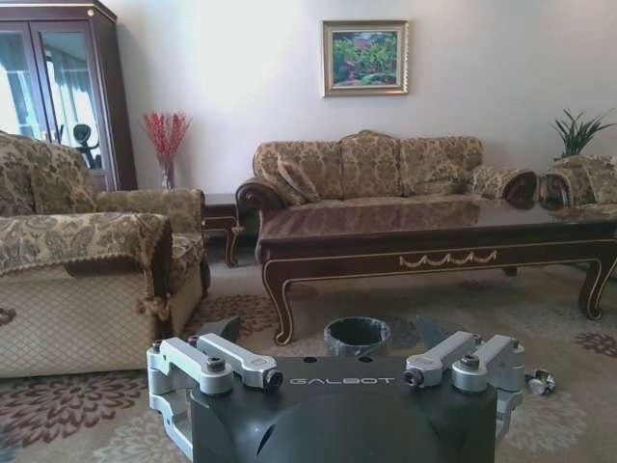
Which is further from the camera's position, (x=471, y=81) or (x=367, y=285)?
(x=471, y=81)

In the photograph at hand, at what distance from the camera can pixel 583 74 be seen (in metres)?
3.627

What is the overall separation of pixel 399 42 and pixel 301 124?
116.2cm

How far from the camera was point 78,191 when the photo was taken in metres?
1.871

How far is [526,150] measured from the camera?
3722 mm

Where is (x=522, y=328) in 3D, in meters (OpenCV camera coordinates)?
(1.013, 0.436, 1.801)

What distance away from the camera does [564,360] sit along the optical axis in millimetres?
1521

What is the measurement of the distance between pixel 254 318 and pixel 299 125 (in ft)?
6.966

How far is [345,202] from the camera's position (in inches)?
128.17

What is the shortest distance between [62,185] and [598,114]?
453.9cm

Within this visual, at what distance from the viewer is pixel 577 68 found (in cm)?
361.5

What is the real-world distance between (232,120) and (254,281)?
5.450 feet

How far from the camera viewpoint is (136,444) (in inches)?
46.24

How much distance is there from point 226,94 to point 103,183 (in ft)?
4.316

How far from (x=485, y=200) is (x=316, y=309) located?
1.594 m

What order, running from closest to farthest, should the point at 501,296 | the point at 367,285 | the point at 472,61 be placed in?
the point at 501,296 < the point at 367,285 < the point at 472,61

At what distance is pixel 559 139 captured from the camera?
12.197ft

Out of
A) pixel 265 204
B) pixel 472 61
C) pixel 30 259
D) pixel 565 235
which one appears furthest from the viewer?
pixel 472 61

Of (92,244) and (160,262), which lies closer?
(92,244)

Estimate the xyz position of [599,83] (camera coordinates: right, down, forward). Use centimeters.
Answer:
(280.3, -148.6, 365.1)

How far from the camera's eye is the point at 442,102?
359.5 cm

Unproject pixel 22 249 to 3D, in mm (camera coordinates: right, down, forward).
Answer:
(-935, 40, 1230)

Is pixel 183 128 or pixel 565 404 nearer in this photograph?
pixel 565 404
